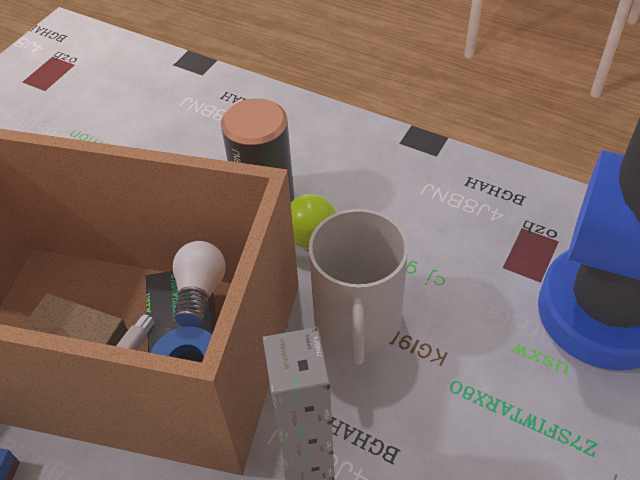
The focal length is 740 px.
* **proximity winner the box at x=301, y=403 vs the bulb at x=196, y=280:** box
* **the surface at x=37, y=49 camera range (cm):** 101
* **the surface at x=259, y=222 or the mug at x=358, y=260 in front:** surface at x=259, y=222
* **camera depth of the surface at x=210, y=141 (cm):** 89
